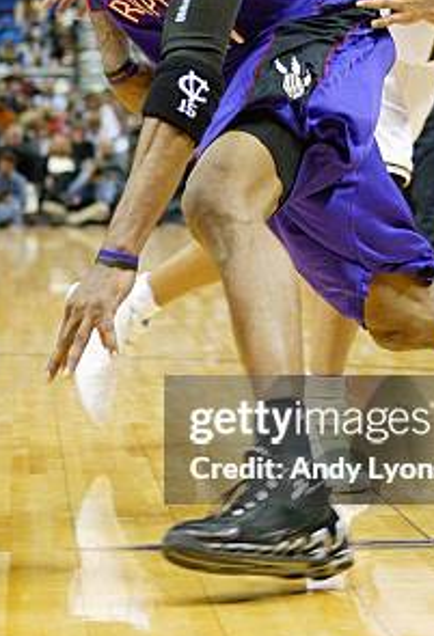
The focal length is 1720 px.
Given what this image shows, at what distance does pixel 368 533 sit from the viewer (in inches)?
141

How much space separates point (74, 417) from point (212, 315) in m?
3.39

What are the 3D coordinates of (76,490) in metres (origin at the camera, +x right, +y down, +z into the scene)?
(-0.33, 0.41, 4.09)

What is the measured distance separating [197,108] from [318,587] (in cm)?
88

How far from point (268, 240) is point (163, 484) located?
1.10 metres

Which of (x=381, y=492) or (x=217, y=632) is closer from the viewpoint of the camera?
(x=217, y=632)

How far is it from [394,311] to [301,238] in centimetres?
26

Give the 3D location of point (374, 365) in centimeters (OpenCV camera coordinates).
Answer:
(60, 18, 658)

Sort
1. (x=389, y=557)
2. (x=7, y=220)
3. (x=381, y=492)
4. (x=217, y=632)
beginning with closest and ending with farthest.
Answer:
1. (x=217, y=632)
2. (x=389, y=557)
3. (x=381, y=492)
4. (x=7, y=220)

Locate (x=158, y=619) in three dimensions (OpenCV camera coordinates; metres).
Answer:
(-0.10, 0.50, 2.89)

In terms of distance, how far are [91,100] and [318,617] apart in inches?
700

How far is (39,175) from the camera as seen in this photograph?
756 inches

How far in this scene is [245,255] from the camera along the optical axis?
3.18 metres

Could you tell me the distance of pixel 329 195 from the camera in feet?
11.4

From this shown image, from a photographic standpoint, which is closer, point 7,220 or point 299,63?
point 299,63

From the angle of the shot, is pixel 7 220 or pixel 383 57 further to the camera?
pixel 7 220

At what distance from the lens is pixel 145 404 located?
554 centimetres

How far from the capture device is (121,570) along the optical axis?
3274 mm

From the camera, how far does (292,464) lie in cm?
309

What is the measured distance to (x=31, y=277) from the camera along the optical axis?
442 inches

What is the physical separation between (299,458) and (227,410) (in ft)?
7.09

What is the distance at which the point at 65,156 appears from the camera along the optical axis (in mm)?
19143

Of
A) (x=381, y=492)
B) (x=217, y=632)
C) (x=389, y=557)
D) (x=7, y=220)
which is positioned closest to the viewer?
(x=217, y=632)
